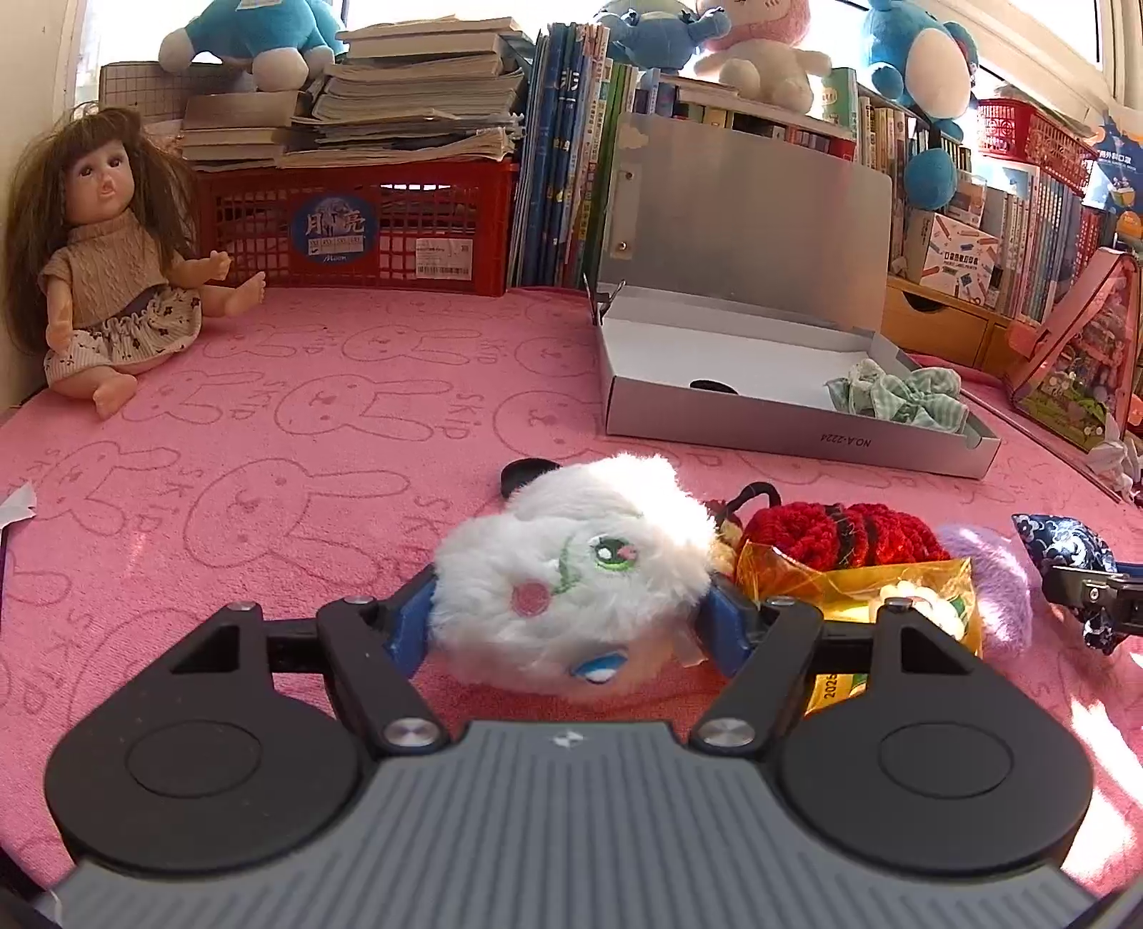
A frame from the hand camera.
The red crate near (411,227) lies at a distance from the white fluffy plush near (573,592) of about 47.1 cm.
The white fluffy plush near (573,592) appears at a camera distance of 12.1 cm.
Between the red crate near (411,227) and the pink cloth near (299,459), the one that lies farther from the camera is the red crate.
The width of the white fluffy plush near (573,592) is 6.8 cm.
